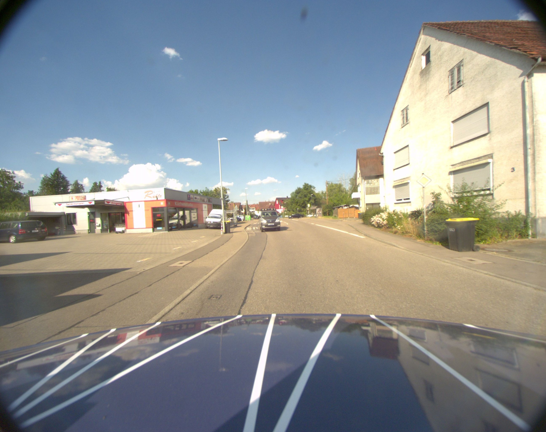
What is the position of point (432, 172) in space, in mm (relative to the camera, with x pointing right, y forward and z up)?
(9769, 11845, 2817)

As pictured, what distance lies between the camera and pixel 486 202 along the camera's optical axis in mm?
7549

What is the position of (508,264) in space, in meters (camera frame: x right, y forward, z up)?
(6.59, 5.40, -1.29)

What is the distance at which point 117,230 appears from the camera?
1905 centimetres

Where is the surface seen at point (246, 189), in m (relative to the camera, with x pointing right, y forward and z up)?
(-6.78, 46.37, 6.84)

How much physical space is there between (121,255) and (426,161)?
17.9 meters

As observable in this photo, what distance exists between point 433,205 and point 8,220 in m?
33.4

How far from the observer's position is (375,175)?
28.5 m

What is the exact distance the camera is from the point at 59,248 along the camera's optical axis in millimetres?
11595

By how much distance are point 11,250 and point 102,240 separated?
163 inches

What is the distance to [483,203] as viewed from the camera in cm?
760

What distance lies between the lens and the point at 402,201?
14984 millimetres

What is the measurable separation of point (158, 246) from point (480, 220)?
1474 cm

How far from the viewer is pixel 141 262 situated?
24.0 feet

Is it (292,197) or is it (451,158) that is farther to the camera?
(292,197)

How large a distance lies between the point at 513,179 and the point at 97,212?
32.3 meters

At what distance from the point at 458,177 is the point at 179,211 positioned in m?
22.6

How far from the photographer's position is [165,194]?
20.6 m

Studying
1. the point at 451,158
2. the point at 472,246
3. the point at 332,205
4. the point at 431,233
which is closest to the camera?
the point at 472,246

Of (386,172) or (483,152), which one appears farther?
(386,172)

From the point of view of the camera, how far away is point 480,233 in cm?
676

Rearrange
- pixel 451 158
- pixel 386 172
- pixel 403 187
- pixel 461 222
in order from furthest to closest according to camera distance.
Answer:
pixel 386 172
pixel 403 187
pixel 451 158
pixel 461 222

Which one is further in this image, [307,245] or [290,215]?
[290,215]
